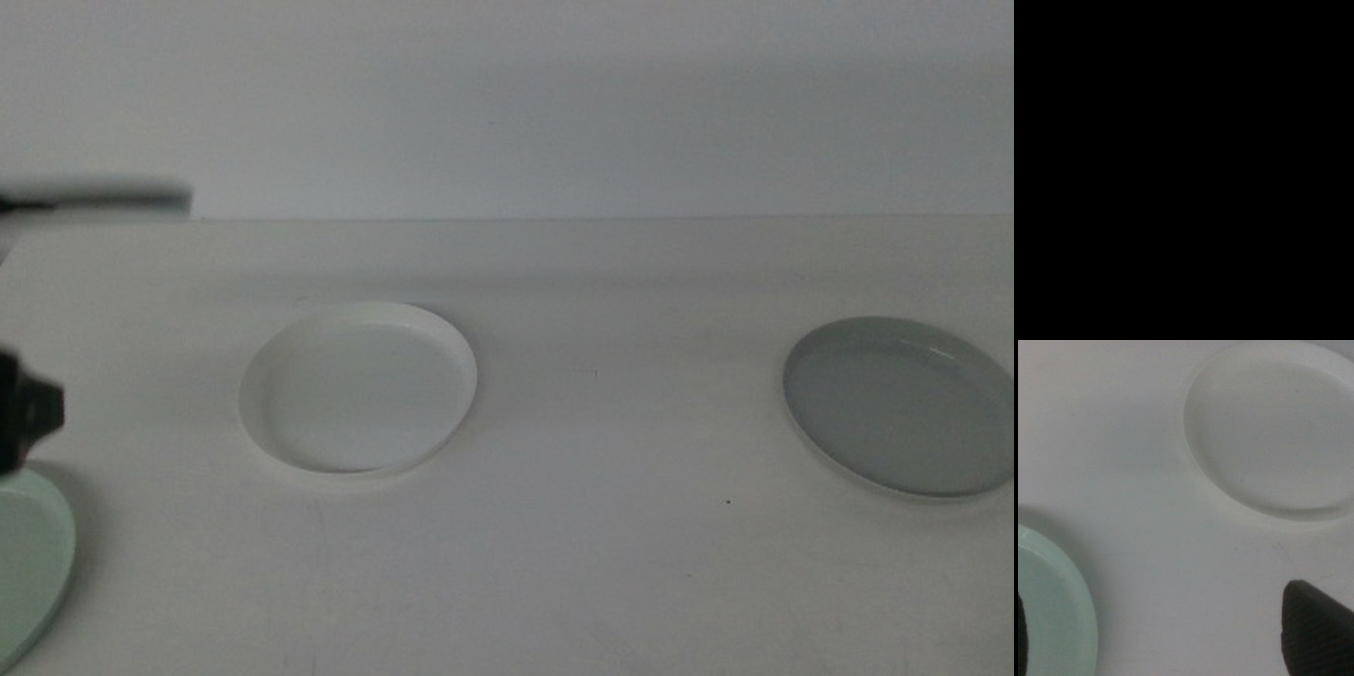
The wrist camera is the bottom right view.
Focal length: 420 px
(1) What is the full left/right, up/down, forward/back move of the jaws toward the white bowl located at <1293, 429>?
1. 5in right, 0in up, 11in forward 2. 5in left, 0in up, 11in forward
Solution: 1
